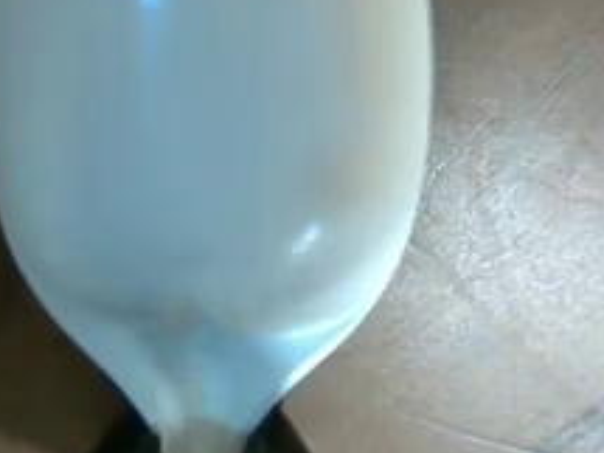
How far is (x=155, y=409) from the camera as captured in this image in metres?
0.086

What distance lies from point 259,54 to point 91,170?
0.017m

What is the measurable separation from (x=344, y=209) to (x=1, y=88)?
3.0 cm

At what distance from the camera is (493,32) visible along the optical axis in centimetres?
7.7

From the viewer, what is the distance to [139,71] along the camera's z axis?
0.071 meters

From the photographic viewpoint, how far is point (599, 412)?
10.0cm

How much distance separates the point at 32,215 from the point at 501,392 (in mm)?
51

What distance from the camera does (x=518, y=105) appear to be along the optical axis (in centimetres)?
8.0

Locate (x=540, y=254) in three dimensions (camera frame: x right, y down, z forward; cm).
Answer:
(2.2, 0.2, 8.9)

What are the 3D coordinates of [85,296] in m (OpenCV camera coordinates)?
(-0.019, 0.006, 0.080)

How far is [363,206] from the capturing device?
0.256 ft

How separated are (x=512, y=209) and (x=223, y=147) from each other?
2.8 centimetres

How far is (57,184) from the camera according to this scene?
75 mm

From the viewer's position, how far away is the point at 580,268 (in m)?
0.090

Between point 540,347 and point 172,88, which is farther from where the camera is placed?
point 540,347

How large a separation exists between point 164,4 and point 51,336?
3.7cm

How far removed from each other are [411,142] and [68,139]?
2.8 centimetres

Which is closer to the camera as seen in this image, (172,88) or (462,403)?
(172,88)

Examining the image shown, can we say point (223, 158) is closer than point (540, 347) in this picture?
Yes

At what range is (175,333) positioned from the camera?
82 millimetres

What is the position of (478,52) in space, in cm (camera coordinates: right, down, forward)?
(1.5, -1.5, 7.7)
